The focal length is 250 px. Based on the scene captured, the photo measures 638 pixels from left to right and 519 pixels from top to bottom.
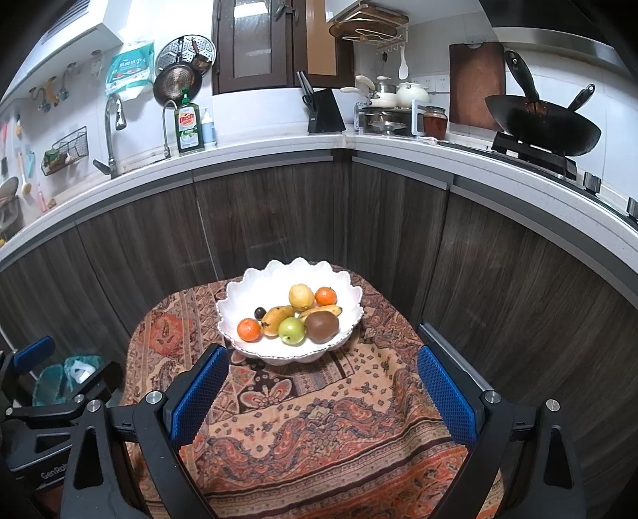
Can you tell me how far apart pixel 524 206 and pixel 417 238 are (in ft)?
0.859

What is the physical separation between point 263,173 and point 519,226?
0.599 metres

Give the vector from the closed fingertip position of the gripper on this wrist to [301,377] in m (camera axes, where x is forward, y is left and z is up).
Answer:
(0.264, 0.037, -0.139)

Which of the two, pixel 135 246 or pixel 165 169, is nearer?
pixel 165 169

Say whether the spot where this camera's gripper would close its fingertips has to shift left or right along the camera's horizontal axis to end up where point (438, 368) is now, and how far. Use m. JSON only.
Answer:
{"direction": "right", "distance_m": 0.047}

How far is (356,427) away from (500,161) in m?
0.478

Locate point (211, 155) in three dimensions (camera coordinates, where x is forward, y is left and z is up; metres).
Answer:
(0.511, 0.275, 0.293)

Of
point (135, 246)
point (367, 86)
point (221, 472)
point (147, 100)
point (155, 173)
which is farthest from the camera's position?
point (367, 86)

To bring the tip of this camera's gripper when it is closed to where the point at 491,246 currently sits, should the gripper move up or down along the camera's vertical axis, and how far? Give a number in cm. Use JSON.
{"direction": "up", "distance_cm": 8.2}

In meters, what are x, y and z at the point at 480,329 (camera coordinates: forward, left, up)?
(0.392, -0.301, -0.104)

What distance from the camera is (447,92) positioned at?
2.441 feet

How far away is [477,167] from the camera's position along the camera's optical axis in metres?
0.296

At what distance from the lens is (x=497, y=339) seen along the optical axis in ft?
1.162

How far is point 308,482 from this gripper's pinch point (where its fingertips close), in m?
0.264

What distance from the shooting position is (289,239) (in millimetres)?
753

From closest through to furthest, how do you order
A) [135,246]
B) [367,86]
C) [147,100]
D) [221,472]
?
[221,472], [135,246], [147,100], [367,86]

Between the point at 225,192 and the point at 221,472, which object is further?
the point at 225,192

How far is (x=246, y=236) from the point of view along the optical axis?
68.9 cm

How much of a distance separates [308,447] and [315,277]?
367mm

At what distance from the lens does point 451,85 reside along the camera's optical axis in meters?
0.692

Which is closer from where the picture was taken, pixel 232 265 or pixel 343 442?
pixel 343 442

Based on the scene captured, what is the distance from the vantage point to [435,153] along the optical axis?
1.200 ft

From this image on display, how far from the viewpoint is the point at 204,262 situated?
67.1 cm

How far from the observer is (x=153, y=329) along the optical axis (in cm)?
46.9

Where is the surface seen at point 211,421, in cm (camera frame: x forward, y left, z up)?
(31.1, 17.7, -23.4)

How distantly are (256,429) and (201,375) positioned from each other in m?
0.300

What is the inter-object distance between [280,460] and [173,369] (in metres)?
0.270
